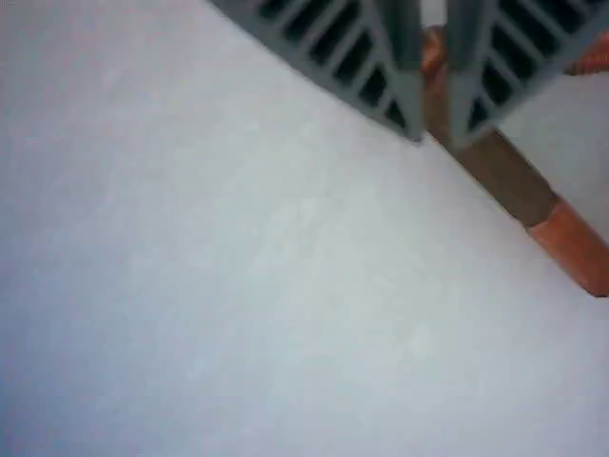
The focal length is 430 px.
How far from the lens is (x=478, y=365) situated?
15.2 centimetres

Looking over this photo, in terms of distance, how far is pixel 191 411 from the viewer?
16.3 cm

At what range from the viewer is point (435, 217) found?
17.5 cm

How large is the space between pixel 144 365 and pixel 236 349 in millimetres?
38

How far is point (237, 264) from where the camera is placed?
182 mm

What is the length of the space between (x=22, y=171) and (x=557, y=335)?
0.247 metres

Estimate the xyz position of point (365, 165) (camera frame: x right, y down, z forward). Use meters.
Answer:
(0.031, -0.025, 0.188)

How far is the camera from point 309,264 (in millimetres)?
177

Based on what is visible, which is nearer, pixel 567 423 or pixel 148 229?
pixel 567 423

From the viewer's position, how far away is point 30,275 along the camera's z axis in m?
0.196

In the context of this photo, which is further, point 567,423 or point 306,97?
point 306,97

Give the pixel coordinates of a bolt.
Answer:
(496, 172)

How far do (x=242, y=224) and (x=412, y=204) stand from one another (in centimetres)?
7.3

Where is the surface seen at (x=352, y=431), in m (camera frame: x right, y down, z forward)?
(0.020, 0.073, 0.151)

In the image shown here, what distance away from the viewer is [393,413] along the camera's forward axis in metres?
0.151

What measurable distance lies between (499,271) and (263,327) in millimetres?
92

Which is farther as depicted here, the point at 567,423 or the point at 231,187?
the point at 231,187

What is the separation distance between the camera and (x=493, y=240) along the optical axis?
16.8 cm
